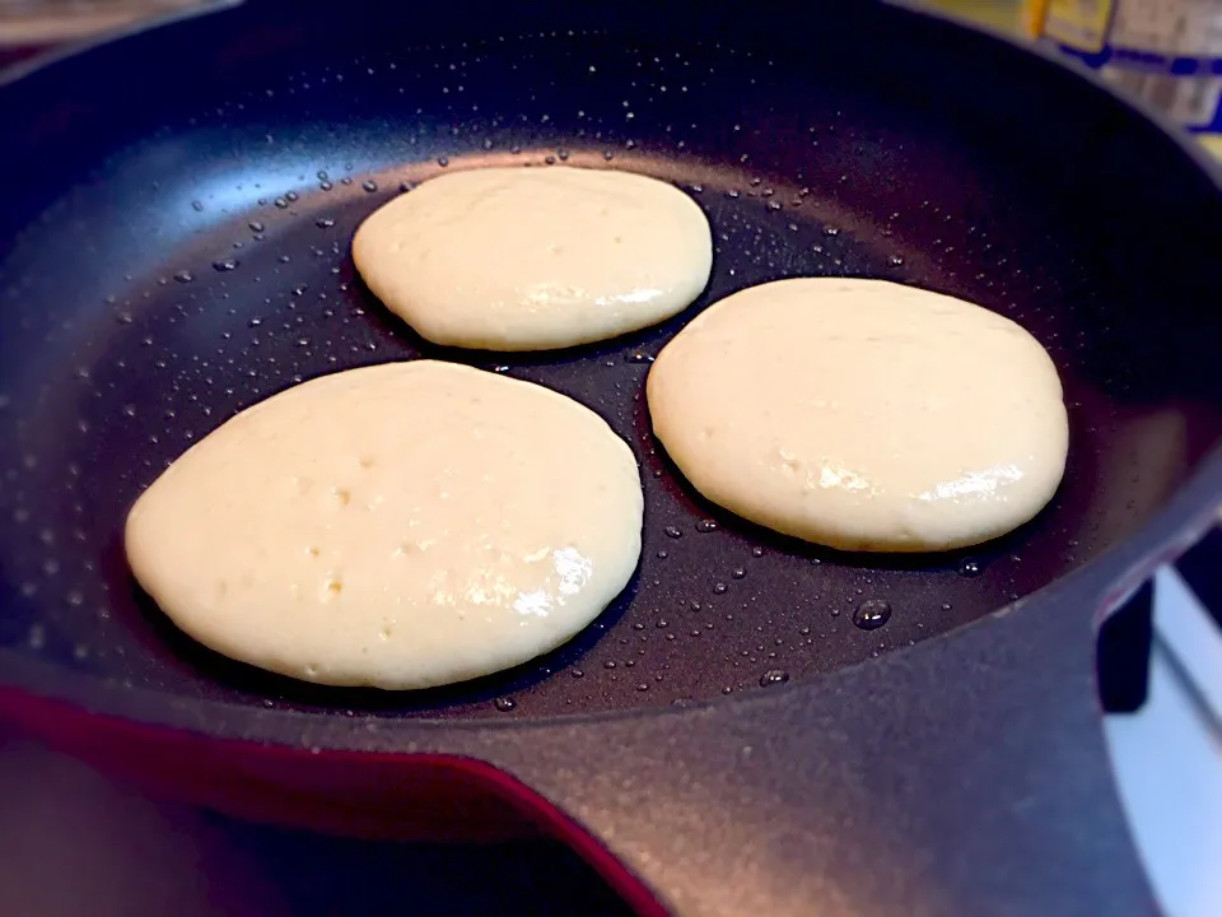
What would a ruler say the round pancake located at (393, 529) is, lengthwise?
The longest side of the round pancake located at (393, 529) is approximately 10.2 centimetres.
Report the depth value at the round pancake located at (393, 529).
Looking through the camera, the round pancake located at (393, 529) is about 32.2 centimetres away.
